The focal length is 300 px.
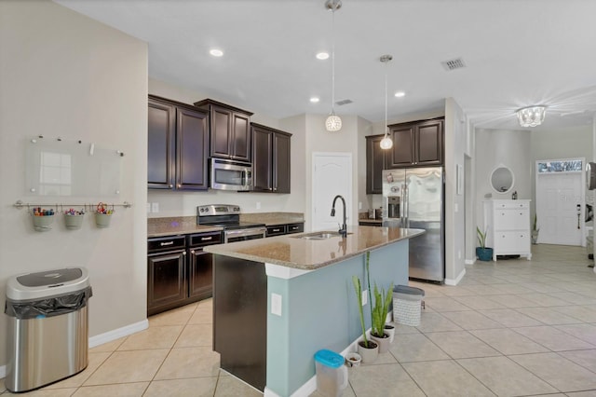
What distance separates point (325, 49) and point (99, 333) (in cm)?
339

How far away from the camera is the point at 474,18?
2473 millimetres

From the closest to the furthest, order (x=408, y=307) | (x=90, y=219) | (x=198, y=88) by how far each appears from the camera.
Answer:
(x=90, y=219) < (x=408, y=307) < (x=198, y=88)

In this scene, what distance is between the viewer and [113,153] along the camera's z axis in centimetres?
265

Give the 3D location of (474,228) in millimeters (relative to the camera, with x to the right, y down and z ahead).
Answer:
(3723, 638, 6227)

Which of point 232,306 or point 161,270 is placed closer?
point 232,306

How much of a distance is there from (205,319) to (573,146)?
959cm

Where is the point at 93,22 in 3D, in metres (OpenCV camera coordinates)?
(-1.76, -1.51, 2.54)

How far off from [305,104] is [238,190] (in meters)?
1.76

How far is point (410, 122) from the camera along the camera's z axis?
15.9ft

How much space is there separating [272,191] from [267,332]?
11.0 feet

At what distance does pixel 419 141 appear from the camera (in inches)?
189

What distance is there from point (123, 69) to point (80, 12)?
1.59 feet

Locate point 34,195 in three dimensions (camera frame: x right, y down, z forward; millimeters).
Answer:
(-1988, -25, 2230)

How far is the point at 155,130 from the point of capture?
3.35 meters

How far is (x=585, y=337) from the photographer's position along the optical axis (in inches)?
107

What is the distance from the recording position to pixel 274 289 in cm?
181

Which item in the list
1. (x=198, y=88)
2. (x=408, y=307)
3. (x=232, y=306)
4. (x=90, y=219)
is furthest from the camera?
(x=198, y=88)

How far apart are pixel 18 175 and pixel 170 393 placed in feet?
6.21

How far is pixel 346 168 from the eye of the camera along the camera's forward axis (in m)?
5.35

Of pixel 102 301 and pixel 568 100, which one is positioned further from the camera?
pixel 568 100

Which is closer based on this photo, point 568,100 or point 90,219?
point 90,219

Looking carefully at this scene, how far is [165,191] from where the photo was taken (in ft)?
12.4
